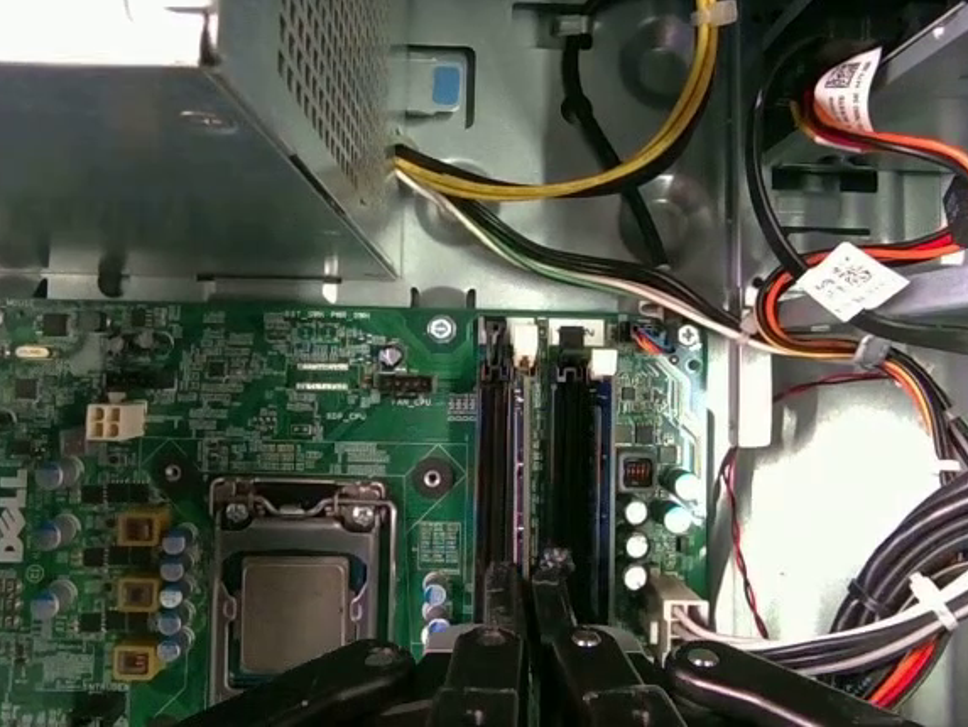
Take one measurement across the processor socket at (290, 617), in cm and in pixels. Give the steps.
Real size: about 3.0 cm
Edge pixels: (240, 617), (348, 617)
Apparent size = 348 - 240 = 108 px
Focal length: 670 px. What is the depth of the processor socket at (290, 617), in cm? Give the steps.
Depth = focal length * real size / apparent size = 670 * 3.0 / 108 = 18.6 cm
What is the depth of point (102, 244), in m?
0.150
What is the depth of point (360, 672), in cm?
9.4
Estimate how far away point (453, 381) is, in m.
0.197
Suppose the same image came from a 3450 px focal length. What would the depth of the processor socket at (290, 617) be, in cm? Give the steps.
Depth = focal length * real size / apparent size = 3450 * 3.0 / 108 = 95.8 cm
